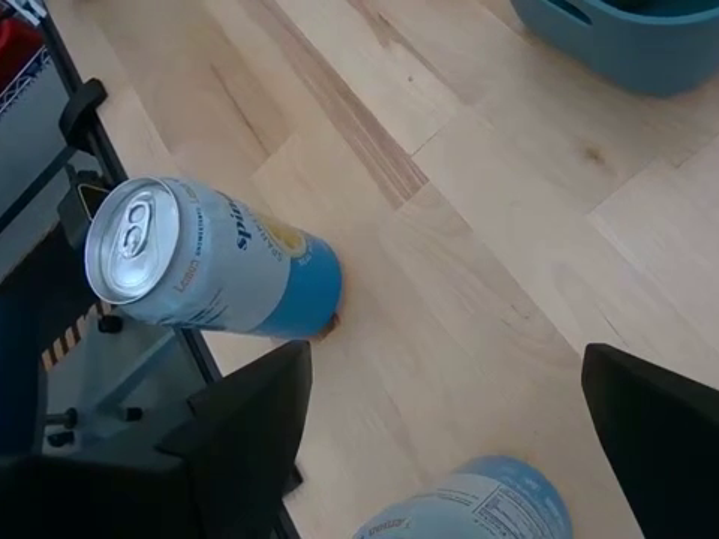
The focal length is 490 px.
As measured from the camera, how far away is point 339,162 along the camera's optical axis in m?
0.32

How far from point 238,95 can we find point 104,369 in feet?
4.91

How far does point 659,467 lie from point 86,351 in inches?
73.51

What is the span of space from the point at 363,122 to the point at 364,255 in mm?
89

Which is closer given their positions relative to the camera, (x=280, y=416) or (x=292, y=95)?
(x=280, y=416)

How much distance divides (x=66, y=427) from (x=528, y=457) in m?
1.76

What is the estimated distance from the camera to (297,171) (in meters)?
0.33

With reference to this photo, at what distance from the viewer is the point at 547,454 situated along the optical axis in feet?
0.74

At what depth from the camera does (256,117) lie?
360 mm

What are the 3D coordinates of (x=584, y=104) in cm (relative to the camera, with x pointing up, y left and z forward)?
(8.9, -12.1, 24.9)

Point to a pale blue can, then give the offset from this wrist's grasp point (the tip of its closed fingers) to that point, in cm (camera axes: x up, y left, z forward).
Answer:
(469, 502), offset (-5.4, -1.4, 4.1)

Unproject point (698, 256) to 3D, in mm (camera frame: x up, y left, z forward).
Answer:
(6, -158, 210)

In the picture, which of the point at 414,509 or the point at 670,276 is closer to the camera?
the point at 414,509

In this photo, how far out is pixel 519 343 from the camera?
24.2cm

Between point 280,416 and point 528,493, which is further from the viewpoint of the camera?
point 528,493

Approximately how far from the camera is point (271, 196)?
1.111 ft

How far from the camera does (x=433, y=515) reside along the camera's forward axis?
139mm

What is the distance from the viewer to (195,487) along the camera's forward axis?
0.198ft
